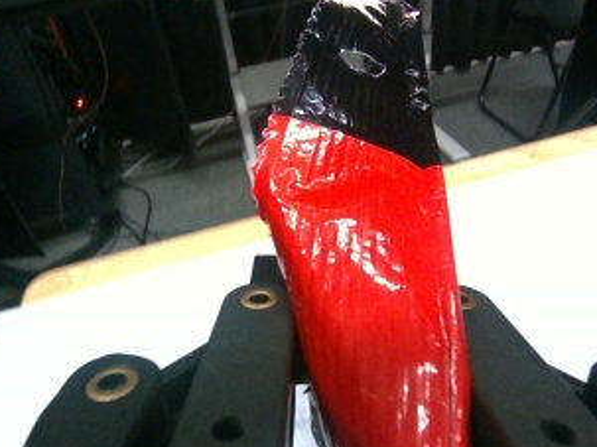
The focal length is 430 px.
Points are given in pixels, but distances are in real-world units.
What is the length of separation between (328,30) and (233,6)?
1707 mm

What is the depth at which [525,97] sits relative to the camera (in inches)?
75.58

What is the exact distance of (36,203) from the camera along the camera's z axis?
1.317m

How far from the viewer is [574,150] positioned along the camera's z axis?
19.14 inches

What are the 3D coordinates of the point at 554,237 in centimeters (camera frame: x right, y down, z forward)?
(21.4, 1.1, 35.8)

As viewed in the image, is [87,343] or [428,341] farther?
[87,343]

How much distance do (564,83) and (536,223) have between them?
124.6cm

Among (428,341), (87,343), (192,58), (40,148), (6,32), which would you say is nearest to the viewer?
(428,341)

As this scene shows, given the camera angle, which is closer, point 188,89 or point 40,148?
point 40,148

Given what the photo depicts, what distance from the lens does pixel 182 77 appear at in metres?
1.886

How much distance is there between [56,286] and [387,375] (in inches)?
16.77

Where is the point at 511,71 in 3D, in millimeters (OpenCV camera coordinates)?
(1079, -771, 2165)

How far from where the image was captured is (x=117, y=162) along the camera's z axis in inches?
72.54

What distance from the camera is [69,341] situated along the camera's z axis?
0.336 meters

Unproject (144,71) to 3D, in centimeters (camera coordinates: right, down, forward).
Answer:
(-55.4, -54.6, 152.3)

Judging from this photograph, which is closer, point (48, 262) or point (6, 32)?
point (6, 32)

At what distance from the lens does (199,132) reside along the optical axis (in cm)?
201.6

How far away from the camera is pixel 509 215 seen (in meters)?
0.387

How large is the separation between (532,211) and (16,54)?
1338 mm

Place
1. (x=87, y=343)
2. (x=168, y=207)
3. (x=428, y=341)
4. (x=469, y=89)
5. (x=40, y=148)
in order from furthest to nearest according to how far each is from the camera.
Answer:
(x=469, y=89) > (x=168, y=207) > (x=40, y=148) > (x=87, y=343) > (x=428, y=341)

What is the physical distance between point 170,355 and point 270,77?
4.871 ft

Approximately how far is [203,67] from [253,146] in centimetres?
49.1

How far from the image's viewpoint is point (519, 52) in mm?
2304
